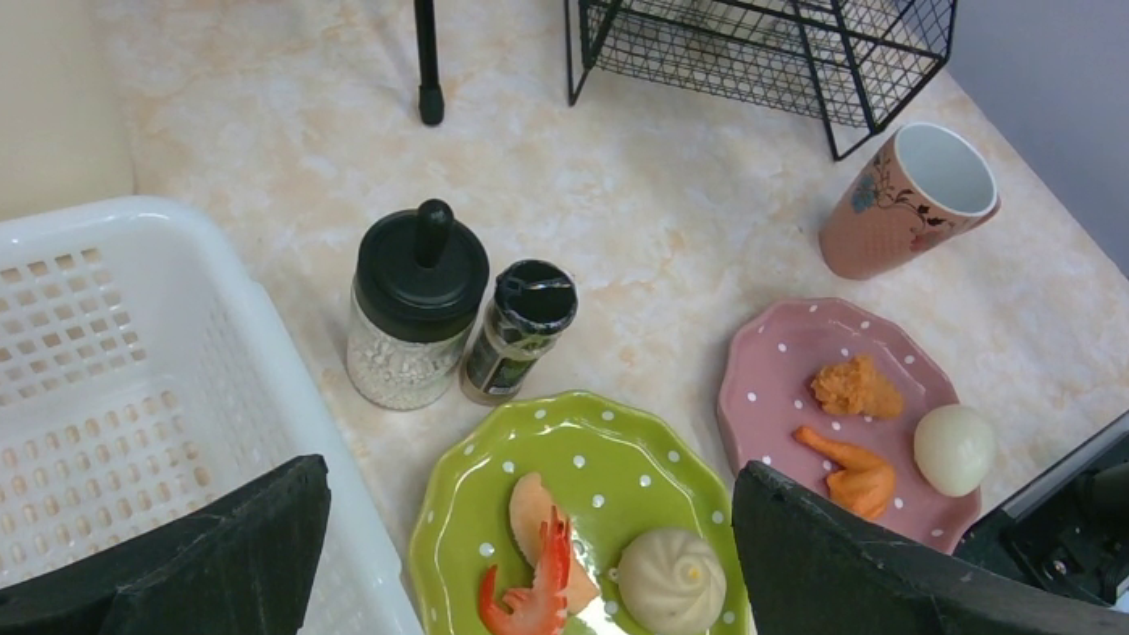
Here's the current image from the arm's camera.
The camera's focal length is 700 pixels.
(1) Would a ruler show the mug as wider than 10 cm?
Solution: nope
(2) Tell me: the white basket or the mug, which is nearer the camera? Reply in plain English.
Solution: Between the white basket and the mug, the lens is nearest to the white basket.
